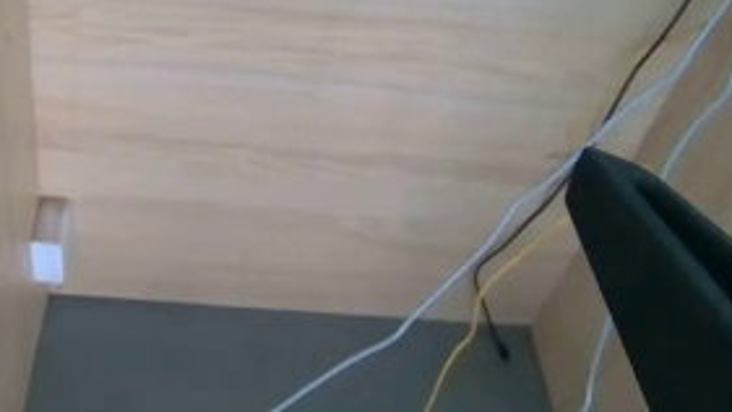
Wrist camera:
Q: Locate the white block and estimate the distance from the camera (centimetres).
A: (48, 262), 105.9 cm
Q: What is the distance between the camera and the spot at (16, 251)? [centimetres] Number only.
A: 93.3
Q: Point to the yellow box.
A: Yellow box not visible
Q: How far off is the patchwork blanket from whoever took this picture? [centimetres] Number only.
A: Not in this picture
